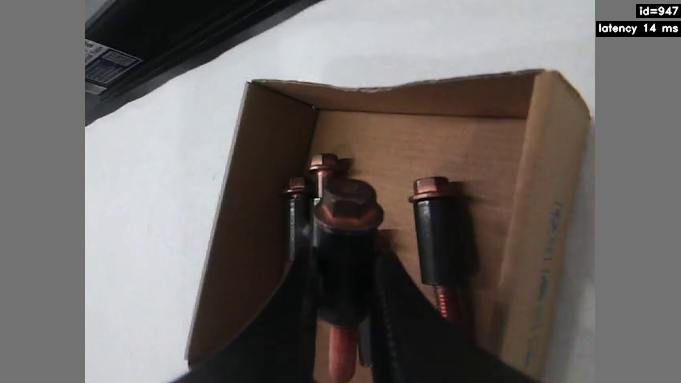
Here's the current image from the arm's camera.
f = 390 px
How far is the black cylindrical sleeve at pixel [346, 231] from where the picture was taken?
Approx. 0.100 m
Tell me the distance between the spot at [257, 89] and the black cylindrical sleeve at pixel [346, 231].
Approx. 0.128 m
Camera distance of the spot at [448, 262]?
Approx. 0.157 m
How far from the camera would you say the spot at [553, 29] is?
Approx. 0.164 m
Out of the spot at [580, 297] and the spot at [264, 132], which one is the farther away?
The spot at [264, 132]
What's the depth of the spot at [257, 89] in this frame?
Approx. 0.204 m
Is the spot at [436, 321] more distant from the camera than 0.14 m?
No
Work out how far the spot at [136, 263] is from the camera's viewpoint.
Approx. 0.365 m
